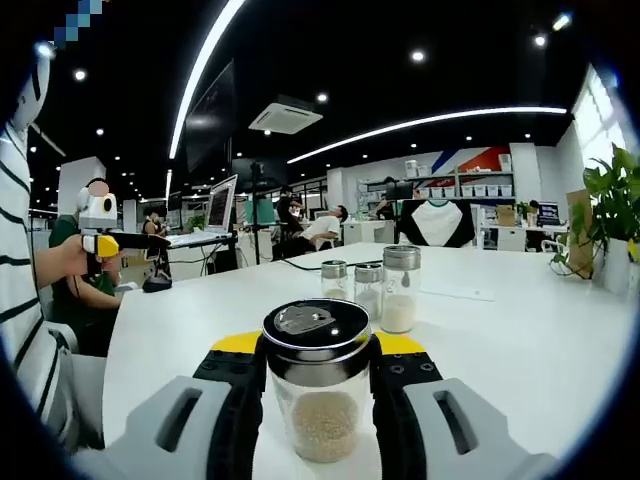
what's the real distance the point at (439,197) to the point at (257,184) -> roughly 13.5 ft
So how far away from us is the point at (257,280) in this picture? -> roughly 1.9 ft
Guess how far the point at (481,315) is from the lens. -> roughly 0.8 ft
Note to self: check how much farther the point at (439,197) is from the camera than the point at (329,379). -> roughly 13.7 ft
